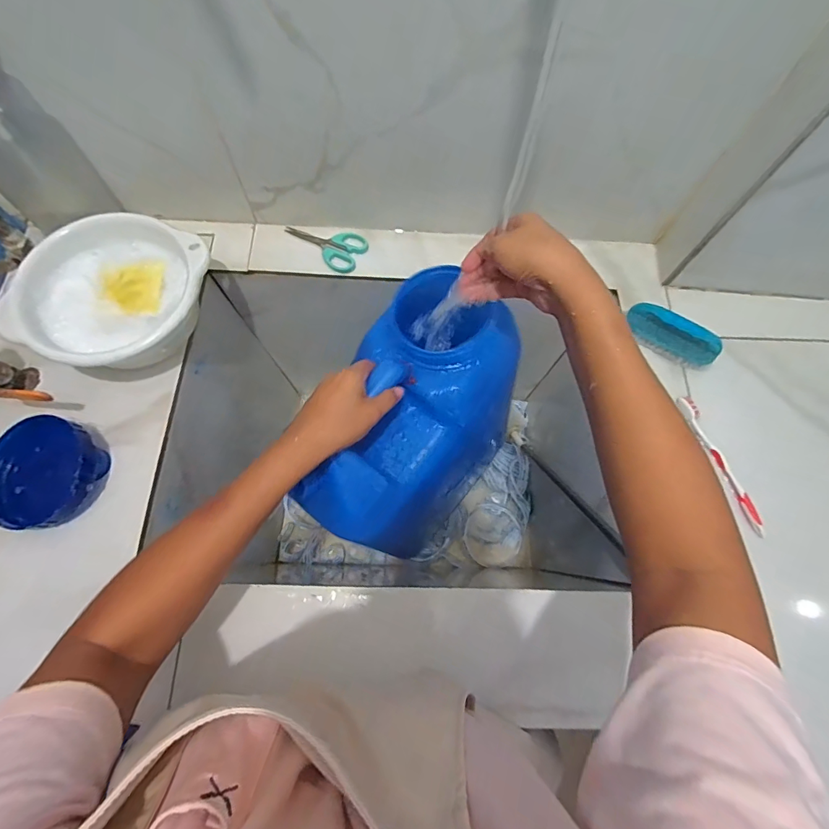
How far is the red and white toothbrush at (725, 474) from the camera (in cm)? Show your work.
Opposite edges: (681, 397), (763, 535)
Actual span across the line of sight ~ 19.7 cm
Apparent span = sqrt((763 - 681)**2 + (535 - 397)**2) = 161 px
Focal length ~ 420 px
Depth = focal length * actual span / apparent span = 420 * 19.7 / 161 = 51.4 cm
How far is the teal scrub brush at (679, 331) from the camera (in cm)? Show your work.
Opposite edges: (626, 312), (718, 356)
Actual span across the line of sight ~ 13.5 cm
Apparent span = sqrt((718 - 626)**2 + (356 - 312)**2) = 102 px
Depth = focal length * actual span / apparent span = 420 * 13.5 / 102 = 55.6 cm
